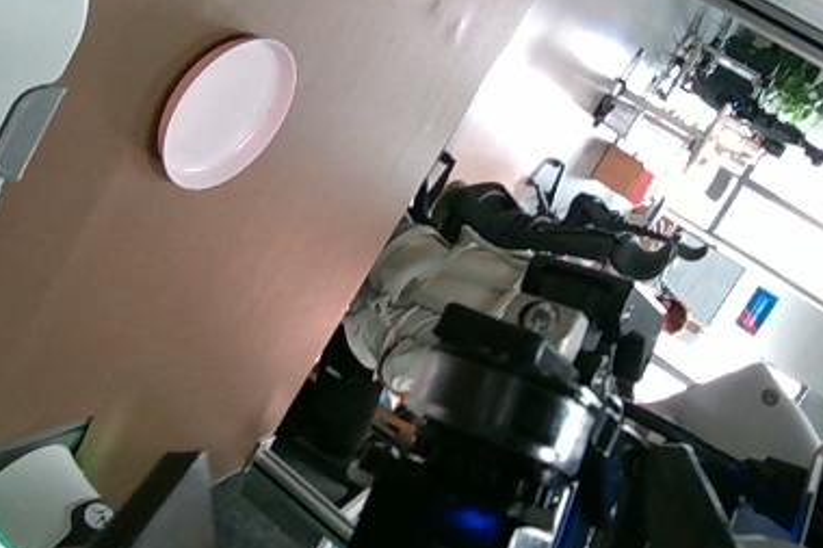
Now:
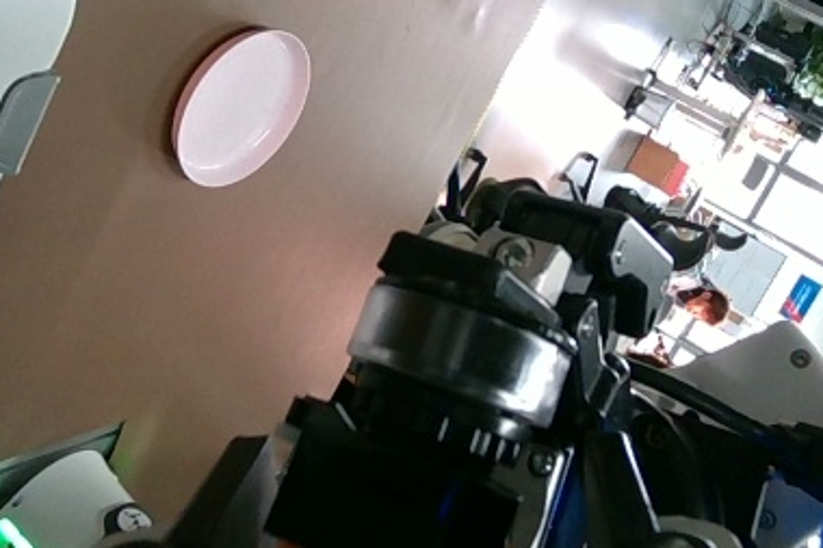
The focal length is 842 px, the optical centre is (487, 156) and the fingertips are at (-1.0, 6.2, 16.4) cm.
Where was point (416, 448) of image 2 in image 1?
[469, 493]
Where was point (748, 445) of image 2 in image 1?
[722, 477]
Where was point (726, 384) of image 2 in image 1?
[703, 420]
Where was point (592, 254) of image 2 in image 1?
[604, 315]
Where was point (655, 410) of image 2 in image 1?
[640, 443]
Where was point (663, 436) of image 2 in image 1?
[648, 467]
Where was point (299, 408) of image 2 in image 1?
[369, 456]
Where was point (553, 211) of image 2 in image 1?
[569, 274]
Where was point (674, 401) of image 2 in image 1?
[653, 433]
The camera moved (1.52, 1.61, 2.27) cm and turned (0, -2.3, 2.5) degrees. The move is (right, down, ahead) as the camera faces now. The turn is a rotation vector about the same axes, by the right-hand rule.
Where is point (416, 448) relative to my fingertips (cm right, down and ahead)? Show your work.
In image 1: (469, 493)
Lens distortion: small
Without the rotation = (469, 493) rotated by (0, 2.3, -2.5) degrees = (518, 493)
Disparity in x = 518 - 416 = 102 px
Pixels from centre = 518 - 487 = 31 px
Depth = (focal length · move right - pixels from centre · move ahead) / disparity = (842 · 1.52 - 31 · 2.27) / 102 = (1279.84 - 70.37) / 102 = 1209.47 / 102 = 11.9 cm
Right of the camera = (x - centre x) · depth / focal length = (416 - 487) · 11.9 / 842 = -1.0 cm
Down from the camera = (y - centre y) · depth / focal length = (448 - 156) · 11.9 / 842 = 4.1 cm
Offset = (right, down, depth) - fingertips = (-1.0, 4.1, 11.9) - (-1.0, 6.2, 16.4) = (0.0, -2.1, -4.5) cm
Between the fingers? no
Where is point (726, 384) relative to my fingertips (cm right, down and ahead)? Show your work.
In image 1: (703, 420)
Lens distortion: small
Without the rotation = (703, 420) rotated by (0, 2.3, -2.5) degrees = (751, 413)
Disparity in y = 413 - 384 = 29 px
Pixels from centre = 413 - 156 = 257 px
Depth = (focal length · move down - pixels from centre · move ahead) / disparity = (842 · 1.61 - 257 · 2.27) / 29 = (1355.62 - 583.39) / 29 = 772.23 / 29 = 26.6 cm
Right of the camera = (x - centre x) · depth / focal length = (726 - 487) · 26.6 / 842 = 7.6 cm
Down from the camera = (y - centre y) · depth / focal length = (384 - 156) · 26.6 / 842 = 7.2 cm
Offset = (right, down, depth) - fingertips = (7.6, 7.2, 26.6) - (-1.0, 6.2, 16.4) = (8.6, 1.0, 10.2) cm
Between the fingers? no
